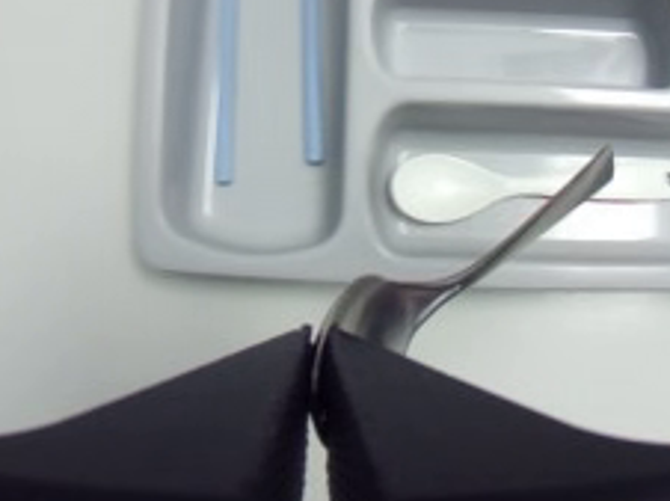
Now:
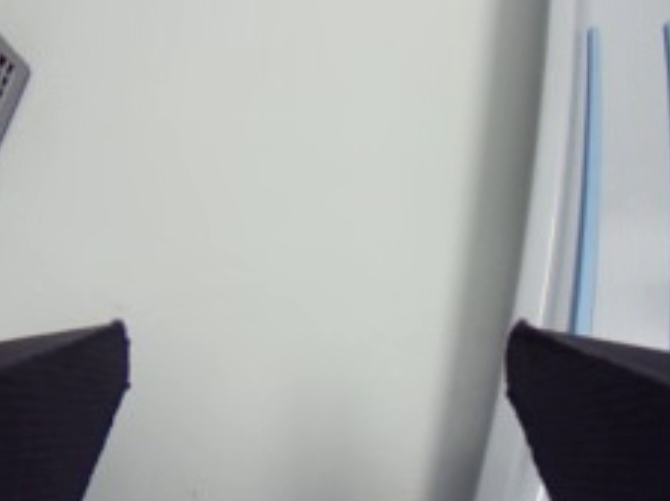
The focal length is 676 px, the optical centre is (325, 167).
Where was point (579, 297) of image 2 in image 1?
[221, 46]
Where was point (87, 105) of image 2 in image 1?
out of view
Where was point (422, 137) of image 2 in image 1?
out of view
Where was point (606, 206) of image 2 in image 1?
out of view
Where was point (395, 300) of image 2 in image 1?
[93, 71]
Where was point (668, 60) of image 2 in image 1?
out of view
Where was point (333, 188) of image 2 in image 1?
out of view
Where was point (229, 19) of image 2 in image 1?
out of view
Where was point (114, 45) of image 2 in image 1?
out of view
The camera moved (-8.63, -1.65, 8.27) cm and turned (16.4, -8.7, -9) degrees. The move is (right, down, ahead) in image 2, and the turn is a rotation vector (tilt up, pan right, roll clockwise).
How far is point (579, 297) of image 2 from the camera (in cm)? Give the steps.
Match in image 1: (221, 46)
Lens distortion: too large to triangulate
Depth ~ 22.0 cm
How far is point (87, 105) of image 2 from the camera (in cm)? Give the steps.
Match in image 1: out of view, so can't triangulate
Depth ~ 31.3 cm
